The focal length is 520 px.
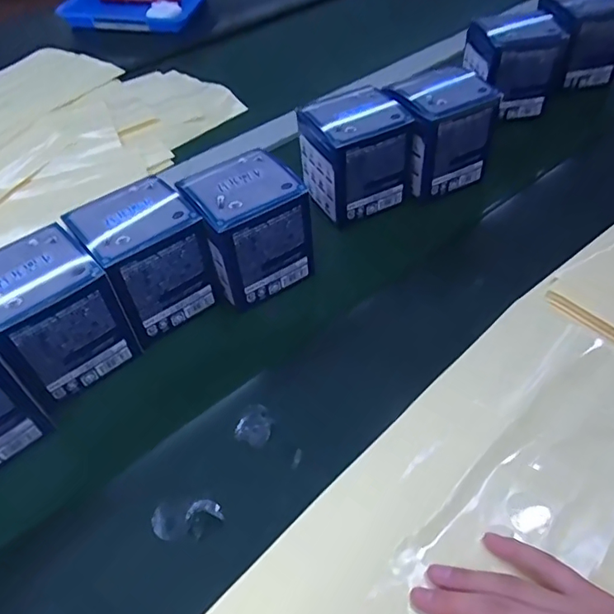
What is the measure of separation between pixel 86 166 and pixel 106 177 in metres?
0.03

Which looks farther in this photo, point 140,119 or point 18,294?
point 140,119

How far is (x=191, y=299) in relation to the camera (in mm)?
426

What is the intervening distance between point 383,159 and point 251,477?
29.8 cm

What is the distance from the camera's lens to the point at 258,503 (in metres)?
0.33

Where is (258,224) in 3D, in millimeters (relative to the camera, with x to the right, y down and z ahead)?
(-36, -62, 391)

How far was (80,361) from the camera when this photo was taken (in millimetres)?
378

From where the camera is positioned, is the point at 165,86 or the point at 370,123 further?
the point at 165,86

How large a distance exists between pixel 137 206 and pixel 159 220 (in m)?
0.03

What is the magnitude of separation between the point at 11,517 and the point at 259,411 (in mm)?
202

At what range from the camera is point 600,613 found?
25.3cm

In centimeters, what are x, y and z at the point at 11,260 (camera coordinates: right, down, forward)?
(-20.6, -3.2, 36.0)

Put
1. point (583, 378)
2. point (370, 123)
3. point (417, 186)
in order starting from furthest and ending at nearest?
1. point (417, 186)
2. point (370, 123)
3. point (583, 378)

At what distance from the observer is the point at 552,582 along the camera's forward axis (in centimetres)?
27.4

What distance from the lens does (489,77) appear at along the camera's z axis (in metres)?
0.58

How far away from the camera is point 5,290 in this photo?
34.3cm

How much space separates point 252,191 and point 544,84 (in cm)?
40.7

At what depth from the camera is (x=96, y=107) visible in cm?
66.5

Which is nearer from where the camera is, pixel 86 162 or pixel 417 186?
pixel 417 186

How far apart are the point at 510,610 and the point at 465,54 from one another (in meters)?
0.58

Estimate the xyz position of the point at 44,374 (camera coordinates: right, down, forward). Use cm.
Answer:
(-18.4, 4.7, 36.3)

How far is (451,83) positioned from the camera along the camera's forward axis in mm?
466

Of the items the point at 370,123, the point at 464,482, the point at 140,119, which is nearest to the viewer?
the point at 464,482
